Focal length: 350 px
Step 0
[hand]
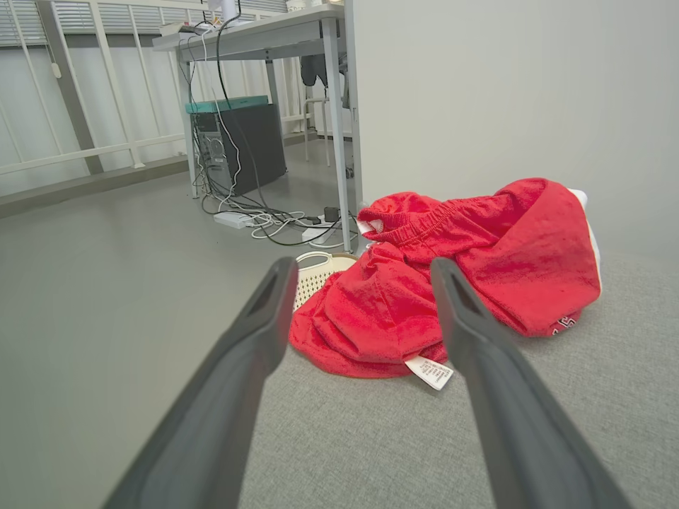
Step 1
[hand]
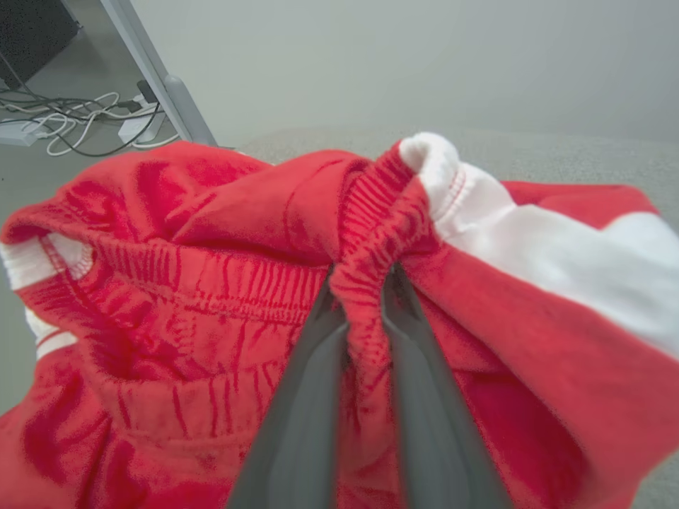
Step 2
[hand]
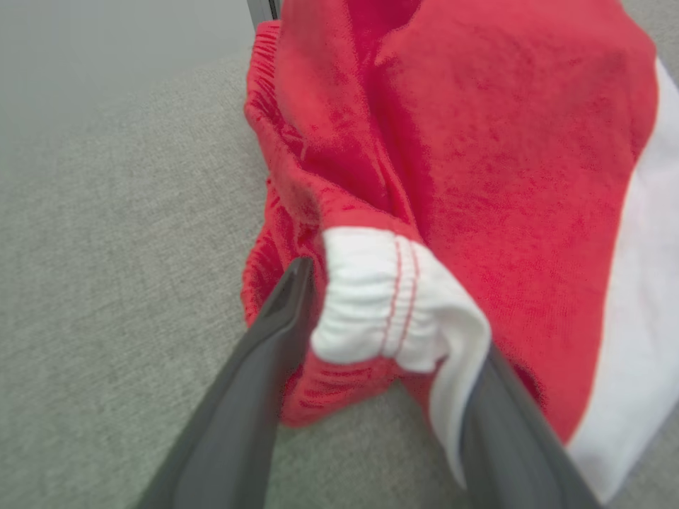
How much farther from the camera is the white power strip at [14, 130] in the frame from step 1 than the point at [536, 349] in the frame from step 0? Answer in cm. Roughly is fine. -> 88 centimeters
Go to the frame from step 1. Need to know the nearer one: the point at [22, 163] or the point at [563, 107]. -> the point at [563, 107]
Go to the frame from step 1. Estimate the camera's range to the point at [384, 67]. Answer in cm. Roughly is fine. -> 51 centimeters
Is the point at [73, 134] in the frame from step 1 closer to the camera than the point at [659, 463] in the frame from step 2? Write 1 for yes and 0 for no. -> 0
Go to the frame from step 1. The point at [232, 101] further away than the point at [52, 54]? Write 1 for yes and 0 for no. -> 0
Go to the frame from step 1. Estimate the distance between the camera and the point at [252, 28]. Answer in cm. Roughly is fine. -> 54 centimeters
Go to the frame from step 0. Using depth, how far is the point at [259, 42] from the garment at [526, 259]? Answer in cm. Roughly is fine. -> 125 centimeters
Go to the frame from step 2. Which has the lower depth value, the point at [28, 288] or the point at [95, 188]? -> the point at [28, 288]
